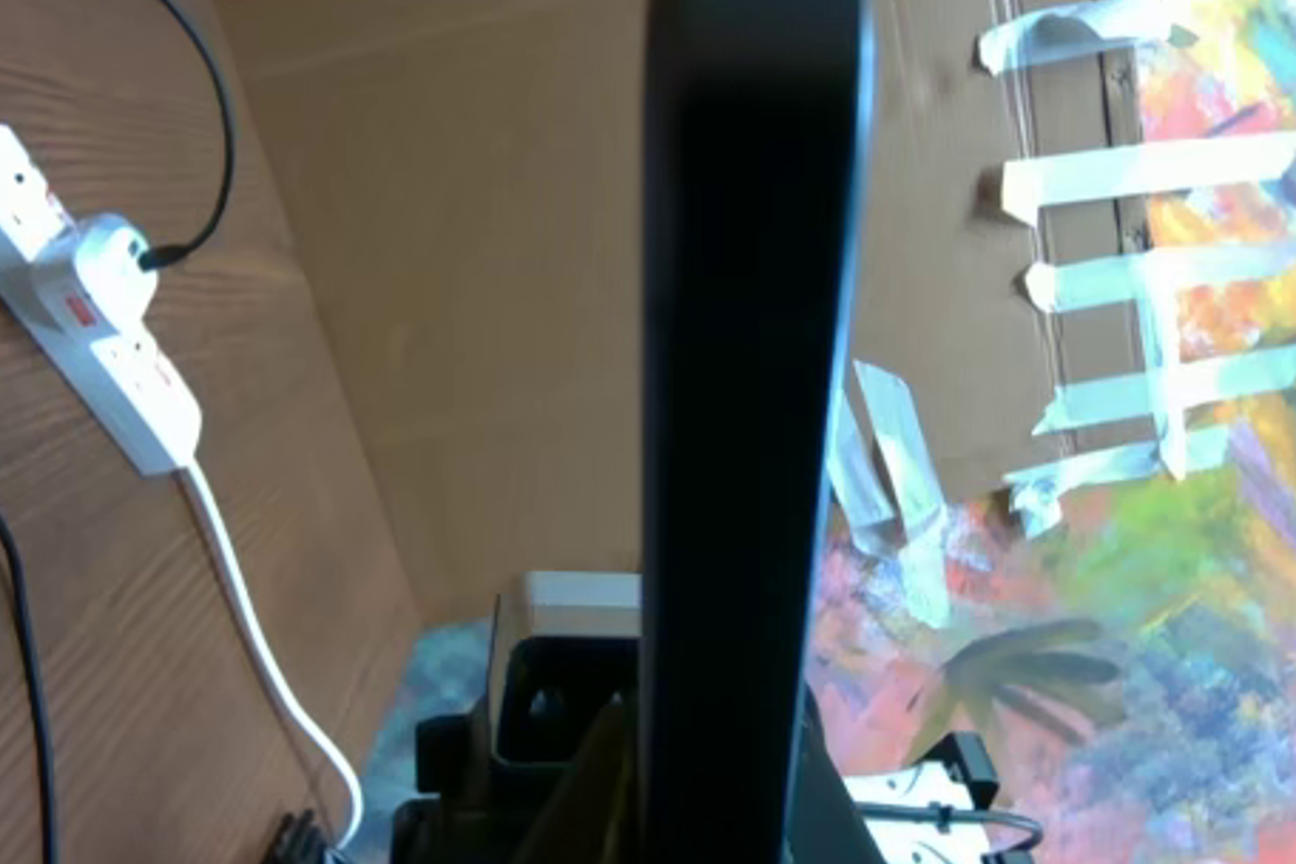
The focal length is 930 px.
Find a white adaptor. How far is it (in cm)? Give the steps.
Location: (58, 265)
Endpoints: (30, 328), (143, 238)
Apparent size = sqrt((143 - 30)**2 + (328 - 238)**2) = 144 px
Actual size ~ 7.2 cm
Depth = focal length * actual size / apparent size = 930 * 7.2 / 144 = 46.5 cm
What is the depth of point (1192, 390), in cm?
101.4
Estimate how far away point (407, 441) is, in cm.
96.9
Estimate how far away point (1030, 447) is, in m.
1.021
